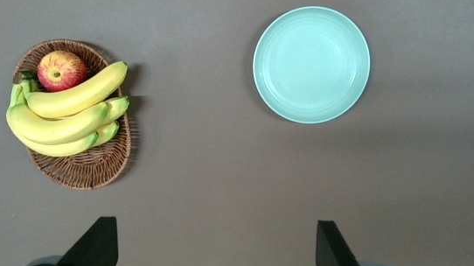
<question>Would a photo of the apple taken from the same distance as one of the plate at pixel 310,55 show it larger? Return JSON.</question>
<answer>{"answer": "no"}</answer>
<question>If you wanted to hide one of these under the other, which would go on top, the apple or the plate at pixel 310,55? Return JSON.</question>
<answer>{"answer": "the plate"}</answer>
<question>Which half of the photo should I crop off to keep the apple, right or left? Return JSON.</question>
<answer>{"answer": "right"}</answer>
